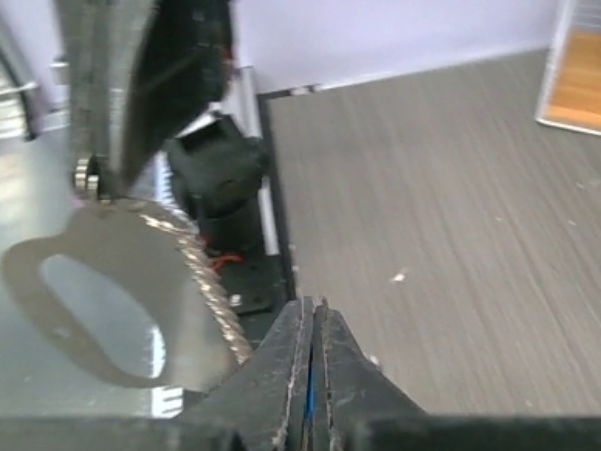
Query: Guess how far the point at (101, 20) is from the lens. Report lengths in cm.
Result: 20.9 cm
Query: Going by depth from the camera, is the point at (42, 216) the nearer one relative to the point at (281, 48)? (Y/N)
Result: Y
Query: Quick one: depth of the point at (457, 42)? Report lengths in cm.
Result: 86.2 cm
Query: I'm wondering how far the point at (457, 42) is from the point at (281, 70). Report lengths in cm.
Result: 25.4 cm
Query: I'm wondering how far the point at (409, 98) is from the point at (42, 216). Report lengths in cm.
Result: 45.9 cm
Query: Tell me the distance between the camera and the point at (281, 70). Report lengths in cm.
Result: 86.3 cm
